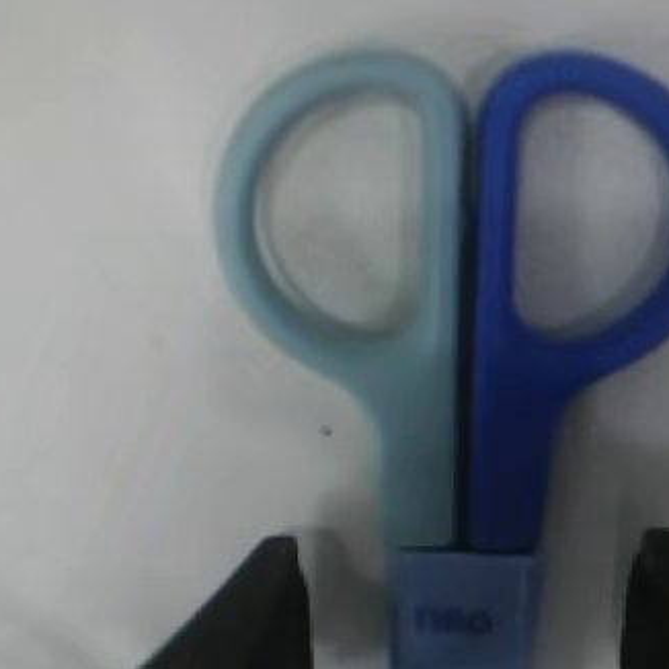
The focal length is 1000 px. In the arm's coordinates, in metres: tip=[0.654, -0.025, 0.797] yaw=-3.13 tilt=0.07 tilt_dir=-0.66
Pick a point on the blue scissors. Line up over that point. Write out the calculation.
Blue scissors: at (462, 390)
Spot straight below the gripper: (460, 562)
Error right in the image ~ -0.001 m
Error up in the image ~ 0.022 m
Image right, in the arm's axes = (cos(yaw), sin(yaw)) = (cos(-3.13), sin(-3.13)) = (-1.000, -0.012)
Image up, in the arm's axes = (-sin(yaw), cos(yaw)) = (0.012, -1.000)
Move = error right * image right + error up * image up = -0.001 * (-1.000, -0.012) + 0.022 * (0.012, -1.000) = (0.001, -0.022) m
Target = tip + move = (0.654, -0.025) + (0.001, -0.022) = (0.655, -0.047) m
Distance to move = sqrt(0.001**2 + (-0.022)**2) = 0.022 m
Lined up to begin with (within 0.02 m)? 0.022 >= 0.02, so no
